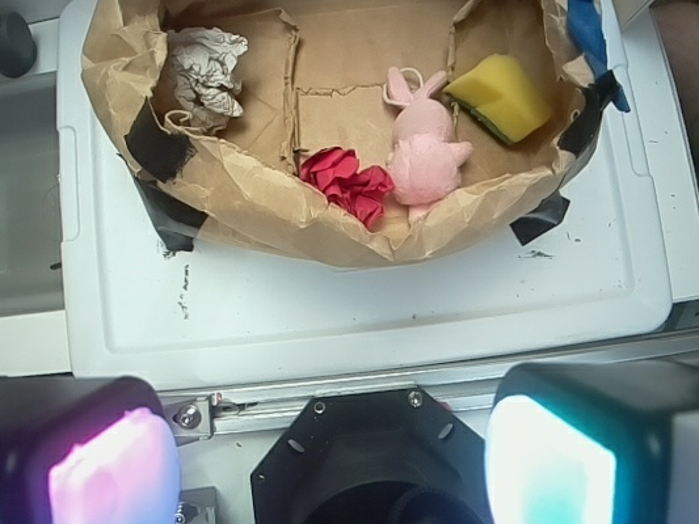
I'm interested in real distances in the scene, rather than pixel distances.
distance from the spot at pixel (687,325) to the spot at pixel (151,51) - 38.8 centimeters.
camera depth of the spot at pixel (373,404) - 27.3 centimeters.
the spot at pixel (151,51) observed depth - 19.6 centimeters.
